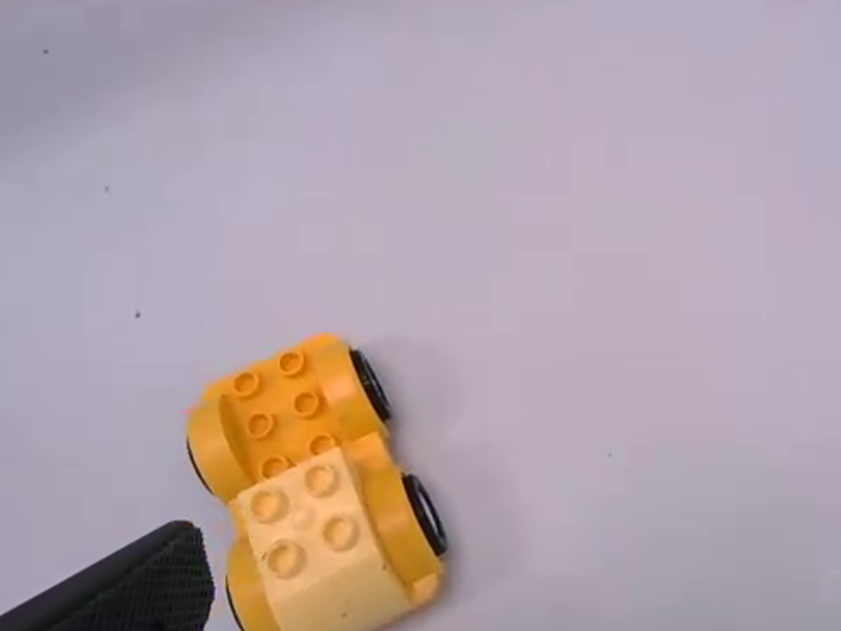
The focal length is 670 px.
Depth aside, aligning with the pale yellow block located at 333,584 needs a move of 2.0 inches to the left and 2.7 inches down.
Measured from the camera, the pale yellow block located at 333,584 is 6.9 inches away.
